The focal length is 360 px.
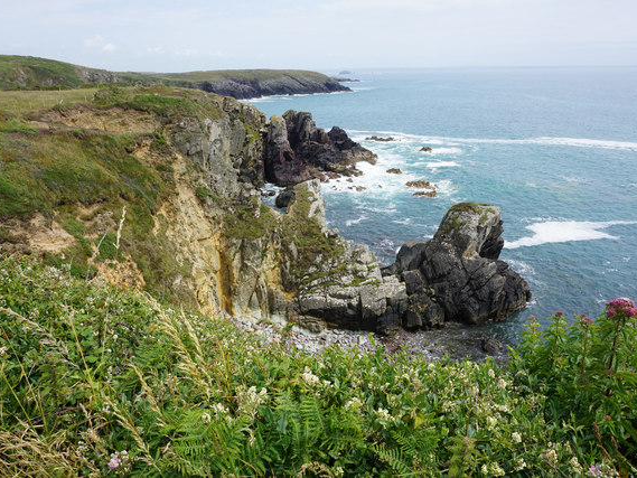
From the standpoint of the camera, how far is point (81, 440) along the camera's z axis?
382 centimetres

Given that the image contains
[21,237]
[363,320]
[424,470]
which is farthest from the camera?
[363,320]

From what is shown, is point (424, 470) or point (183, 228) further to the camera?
point (183, 228)

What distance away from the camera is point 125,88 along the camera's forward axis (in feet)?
152

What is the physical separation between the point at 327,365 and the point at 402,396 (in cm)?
112

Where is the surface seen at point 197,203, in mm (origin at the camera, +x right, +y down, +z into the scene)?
(-10737, -3184, 32639)

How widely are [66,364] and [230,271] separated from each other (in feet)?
92.8

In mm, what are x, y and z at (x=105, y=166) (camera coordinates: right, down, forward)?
(-16168, -5535, 28049)

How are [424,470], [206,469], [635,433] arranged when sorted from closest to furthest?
[206,469] < [424,470] < [635,433]

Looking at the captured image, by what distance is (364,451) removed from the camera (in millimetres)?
3764

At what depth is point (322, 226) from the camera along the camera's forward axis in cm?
4390

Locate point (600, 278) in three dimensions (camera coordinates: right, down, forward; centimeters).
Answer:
(3263, 454, 4136)

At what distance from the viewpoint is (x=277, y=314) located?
1348 inches

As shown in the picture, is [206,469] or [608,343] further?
[608,343]

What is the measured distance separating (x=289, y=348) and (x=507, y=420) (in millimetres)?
3162

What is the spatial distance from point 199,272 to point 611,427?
2616 cm

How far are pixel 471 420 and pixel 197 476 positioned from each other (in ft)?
10.3

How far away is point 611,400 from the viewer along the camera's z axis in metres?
5.00

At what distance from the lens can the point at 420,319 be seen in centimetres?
3610

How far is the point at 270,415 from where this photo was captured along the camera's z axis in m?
3.82

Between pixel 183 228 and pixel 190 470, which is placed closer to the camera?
pixel 190 470

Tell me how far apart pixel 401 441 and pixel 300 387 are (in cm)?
121

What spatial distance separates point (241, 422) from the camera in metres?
3.50
